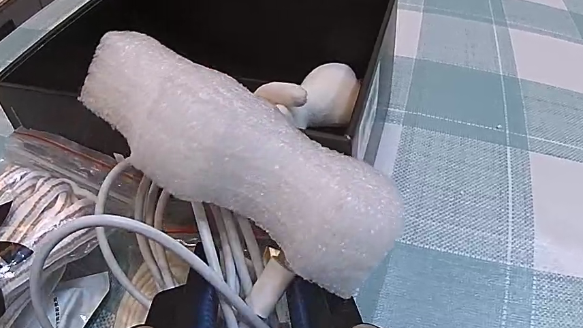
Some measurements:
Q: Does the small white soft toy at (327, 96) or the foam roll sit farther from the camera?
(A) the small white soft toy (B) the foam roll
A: (A)
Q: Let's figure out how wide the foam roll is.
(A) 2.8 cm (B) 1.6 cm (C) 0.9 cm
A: (A)
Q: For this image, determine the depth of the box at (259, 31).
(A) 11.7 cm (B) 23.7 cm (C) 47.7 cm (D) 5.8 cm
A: (B)
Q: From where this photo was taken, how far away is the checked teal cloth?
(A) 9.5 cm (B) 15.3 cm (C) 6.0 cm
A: (B)
